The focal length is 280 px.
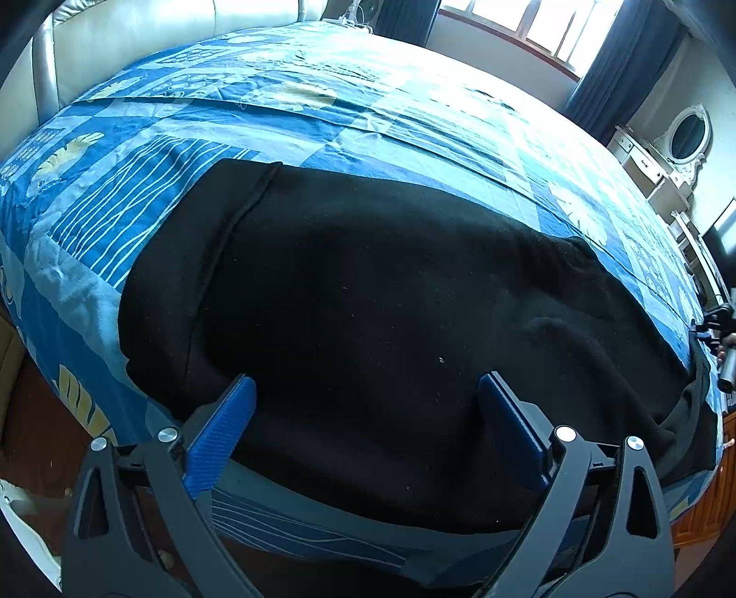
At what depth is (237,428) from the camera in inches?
3.20

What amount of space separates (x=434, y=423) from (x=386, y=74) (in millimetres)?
622

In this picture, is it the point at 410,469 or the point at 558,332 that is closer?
the point at 410,469

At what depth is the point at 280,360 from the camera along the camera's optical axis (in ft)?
0.343

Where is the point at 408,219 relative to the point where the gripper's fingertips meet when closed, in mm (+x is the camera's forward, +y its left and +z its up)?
(15, -22, 76)

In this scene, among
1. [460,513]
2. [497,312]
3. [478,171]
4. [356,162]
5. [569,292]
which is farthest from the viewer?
[478,171]

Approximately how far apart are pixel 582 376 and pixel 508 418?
93 mm

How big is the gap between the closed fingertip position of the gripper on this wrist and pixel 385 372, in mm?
26

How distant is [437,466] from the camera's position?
0.311 ft

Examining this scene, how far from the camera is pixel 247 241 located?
125mm

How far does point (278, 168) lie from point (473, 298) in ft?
0.459

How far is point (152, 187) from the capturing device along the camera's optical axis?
16.9 centimetres

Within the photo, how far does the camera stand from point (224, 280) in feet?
0.379

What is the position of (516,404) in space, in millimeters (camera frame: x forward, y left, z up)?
(83, -51, -36)

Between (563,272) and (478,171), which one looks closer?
(563,272)

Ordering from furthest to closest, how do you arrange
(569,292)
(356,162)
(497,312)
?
(356,162), (569,292), (497,312)

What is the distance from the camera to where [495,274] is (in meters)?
0.152

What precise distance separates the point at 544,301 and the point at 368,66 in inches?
24.43

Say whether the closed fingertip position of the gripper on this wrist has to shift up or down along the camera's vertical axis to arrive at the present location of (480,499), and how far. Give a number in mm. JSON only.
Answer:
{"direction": "down", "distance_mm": 49}

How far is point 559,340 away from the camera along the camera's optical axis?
14.0 cm

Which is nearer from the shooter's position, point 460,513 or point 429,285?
point 460,513

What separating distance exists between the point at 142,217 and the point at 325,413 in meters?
0.188

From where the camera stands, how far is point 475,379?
114 millimetres

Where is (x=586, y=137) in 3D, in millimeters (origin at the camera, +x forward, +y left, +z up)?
(883, -1039, 762)

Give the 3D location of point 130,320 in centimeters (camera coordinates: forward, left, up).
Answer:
(9.0, 10.1, -1.0)

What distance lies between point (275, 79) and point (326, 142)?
246 millimetres

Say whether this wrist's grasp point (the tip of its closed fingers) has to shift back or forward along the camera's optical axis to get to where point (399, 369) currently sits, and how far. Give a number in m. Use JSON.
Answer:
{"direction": "back", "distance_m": 0.022}
